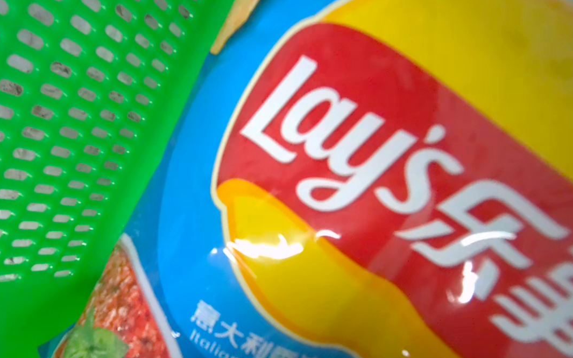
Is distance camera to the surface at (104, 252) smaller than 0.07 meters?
nope
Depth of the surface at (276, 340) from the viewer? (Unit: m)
0.09
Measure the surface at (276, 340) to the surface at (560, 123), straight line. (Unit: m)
0.07
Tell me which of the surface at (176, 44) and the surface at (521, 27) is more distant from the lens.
surface at (176, 44)
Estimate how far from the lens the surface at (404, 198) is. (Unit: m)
0.08
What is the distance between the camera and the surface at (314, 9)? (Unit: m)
0.08
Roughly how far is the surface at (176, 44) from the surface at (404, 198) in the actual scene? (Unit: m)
0.10
